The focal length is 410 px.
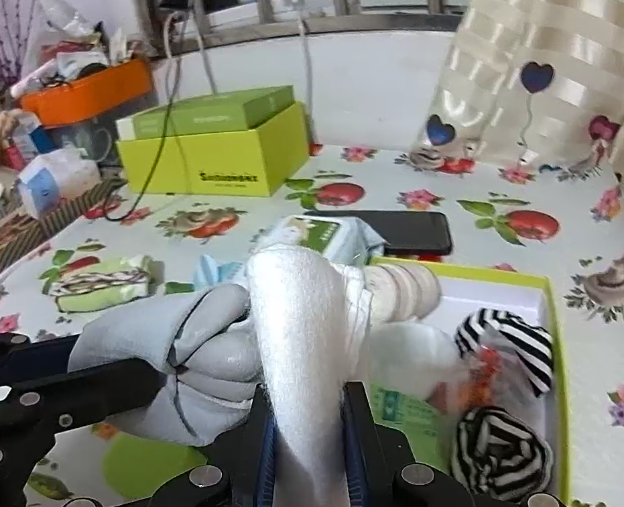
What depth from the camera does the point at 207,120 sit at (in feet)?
1.695

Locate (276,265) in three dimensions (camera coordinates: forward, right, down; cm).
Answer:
(11.3, -1.0, 0.3)

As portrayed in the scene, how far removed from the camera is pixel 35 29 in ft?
2.109

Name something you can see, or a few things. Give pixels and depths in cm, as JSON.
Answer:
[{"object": "black phone", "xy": [404, 233], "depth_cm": 42.1}, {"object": "rolled white towel", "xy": [307, 363], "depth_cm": 10.2}, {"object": "lime box", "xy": [213, 152], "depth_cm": 54.0}, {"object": "white roll", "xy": [404, 290], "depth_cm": 27.5}, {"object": "green-rimmed white tray", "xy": [555, 363], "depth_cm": 23.7}]

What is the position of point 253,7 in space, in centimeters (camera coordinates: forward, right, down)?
(62.1, -9.9, -42.9)

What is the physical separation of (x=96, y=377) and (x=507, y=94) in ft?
1.710

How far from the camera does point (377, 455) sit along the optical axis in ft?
0.271

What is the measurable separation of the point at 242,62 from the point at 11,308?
21.06 inches

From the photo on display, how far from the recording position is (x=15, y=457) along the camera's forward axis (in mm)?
79

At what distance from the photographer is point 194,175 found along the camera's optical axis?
1.889 ft

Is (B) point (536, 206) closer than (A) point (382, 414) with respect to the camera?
No

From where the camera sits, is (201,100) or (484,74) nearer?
(484,74)

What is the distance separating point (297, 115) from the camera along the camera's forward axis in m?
0.603

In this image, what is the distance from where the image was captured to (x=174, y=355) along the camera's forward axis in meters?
0.131

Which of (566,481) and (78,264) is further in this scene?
(78,264)

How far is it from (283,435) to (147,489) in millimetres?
195

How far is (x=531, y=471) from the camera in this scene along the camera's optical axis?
0.183 meters

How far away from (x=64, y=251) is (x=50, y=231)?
0.094 m
